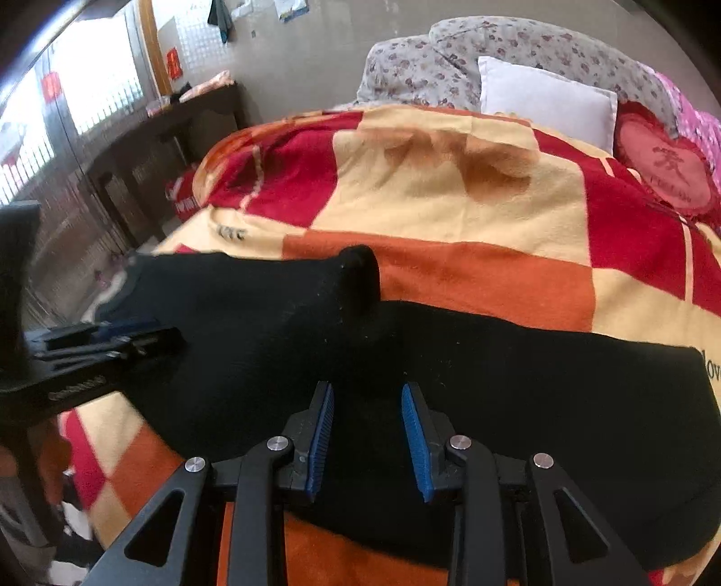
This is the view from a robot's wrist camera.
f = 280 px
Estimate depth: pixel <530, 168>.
Around 18.0 cm.
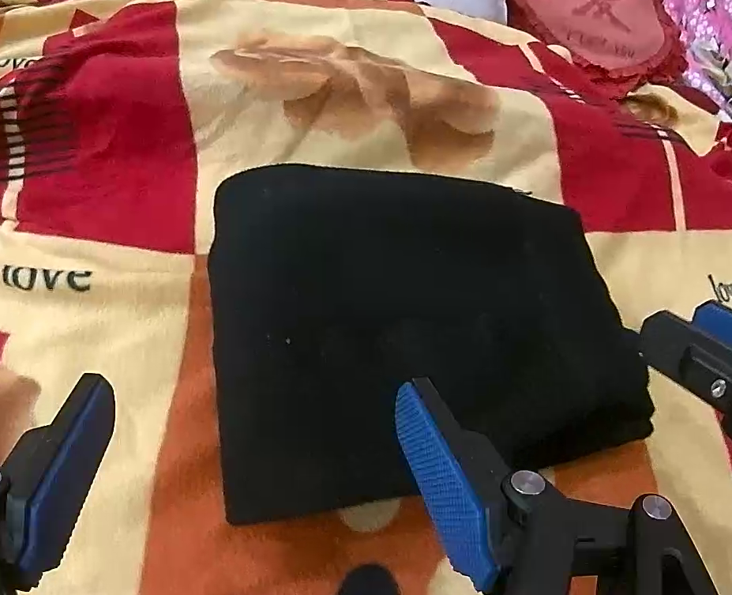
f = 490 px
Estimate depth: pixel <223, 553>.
Around 16.4 cm.
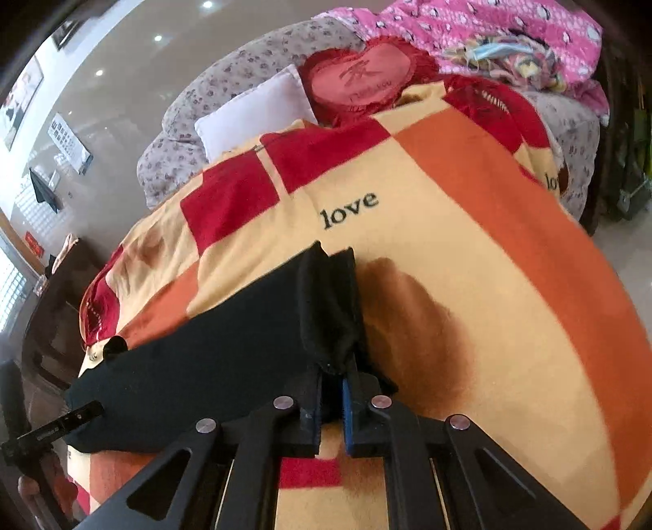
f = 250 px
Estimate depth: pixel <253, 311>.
Around 16.6 cm.
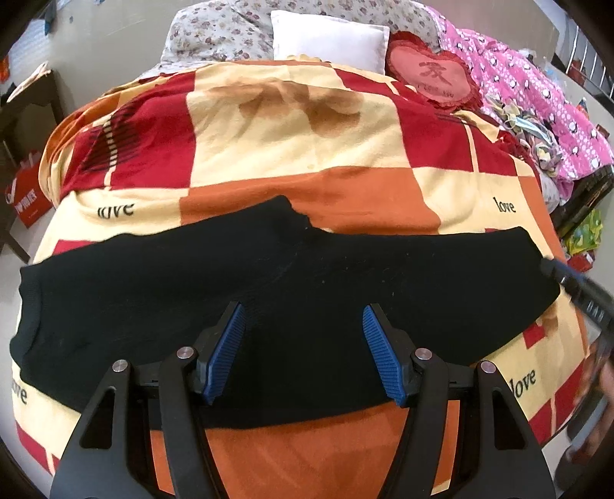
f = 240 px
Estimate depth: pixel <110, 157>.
Around 22.0 cm.
